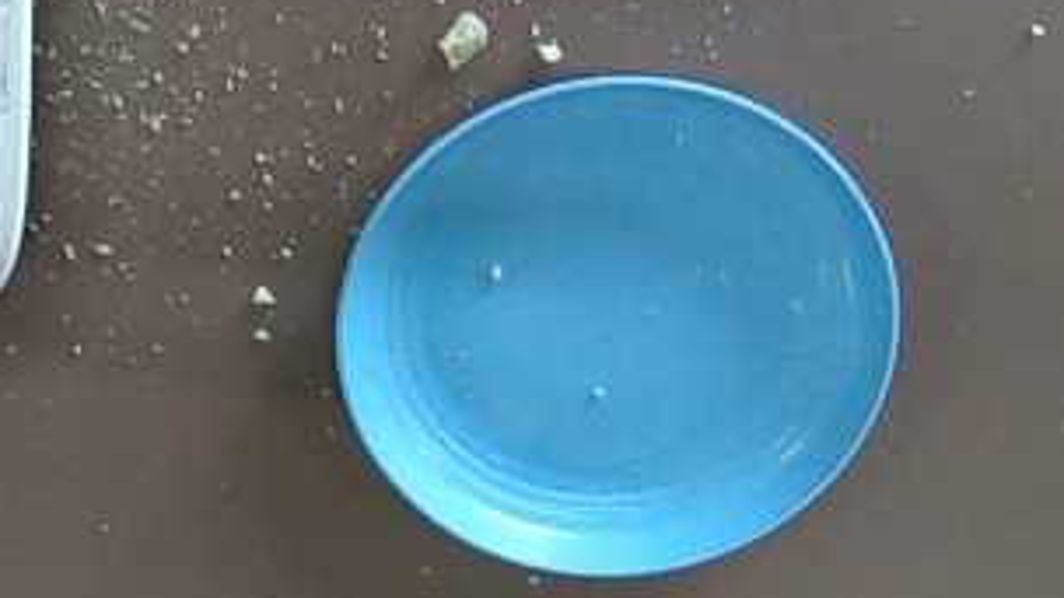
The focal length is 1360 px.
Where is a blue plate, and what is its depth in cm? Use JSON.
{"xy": [617, 344], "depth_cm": 50.0}
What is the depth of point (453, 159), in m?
0.462
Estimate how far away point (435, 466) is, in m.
0.514
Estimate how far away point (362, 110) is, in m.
0.477
